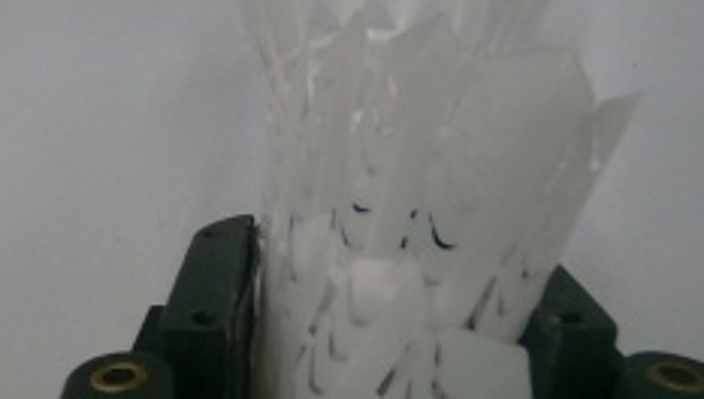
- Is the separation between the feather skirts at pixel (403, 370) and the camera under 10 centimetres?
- Yep
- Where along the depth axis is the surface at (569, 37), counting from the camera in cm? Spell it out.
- Fifteen centimetres
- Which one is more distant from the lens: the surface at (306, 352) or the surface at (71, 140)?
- The surface at (71, 140)
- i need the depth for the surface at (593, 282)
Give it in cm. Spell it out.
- Twelve centimetres
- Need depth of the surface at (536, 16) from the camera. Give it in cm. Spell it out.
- Fifteen centimetres
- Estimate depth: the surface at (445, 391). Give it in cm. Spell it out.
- Seven centimetres
